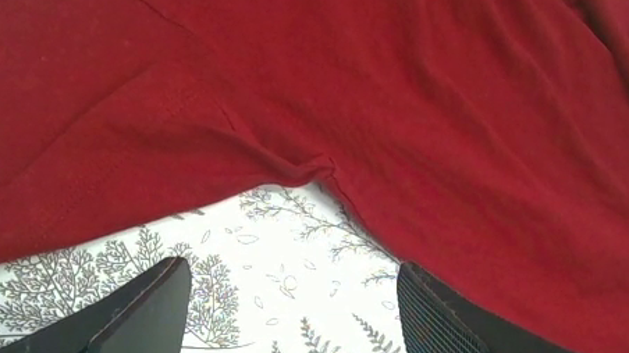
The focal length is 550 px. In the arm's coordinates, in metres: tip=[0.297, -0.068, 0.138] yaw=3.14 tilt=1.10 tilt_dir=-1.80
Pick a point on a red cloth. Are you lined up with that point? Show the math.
Red cloth: at (473, 49)
Where the gripper would land if lowered straight down: (190, 286)
Error right in the image: about 0.169 m
Error up in the image: about 0.147 m
Image right, in the arm's axes = (cos(yaw), sin(yaw)) = (cos(3.14), sin(3.14)) = (-1.000, 0.002)
Image up, in the arm's axes = (-sin(yaw), cos(yaw)) = (-0.002, -1.000)
Move = error right * image right + error up * image up = 0.169 * (-1.000, 0.002) + 0.147 * (-0.002, -1.000) = (-0.169, -0.147) m
Target = tip + move = (0.297, -0.068) + (-0.169, -0.147) = (0.128, -0.215) m
Length of the move = sqrt((-0.169)^2 + (-0.147)^2) = 0.224 m
Lined up (within 0.02 m)? 0.224 >= 0.02, so no
